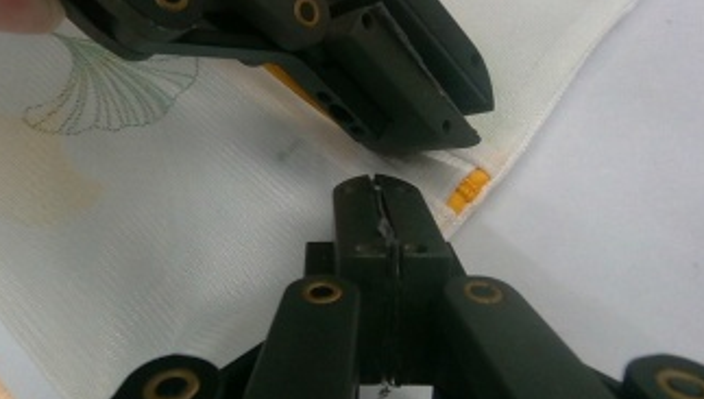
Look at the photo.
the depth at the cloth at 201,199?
11.9 centimetres or so.
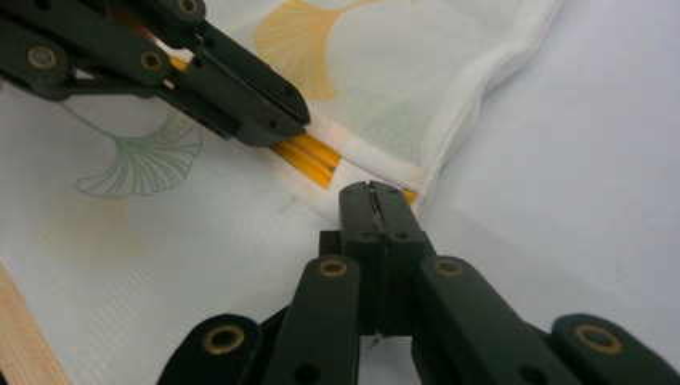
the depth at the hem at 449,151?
11.5 centimetres or so.
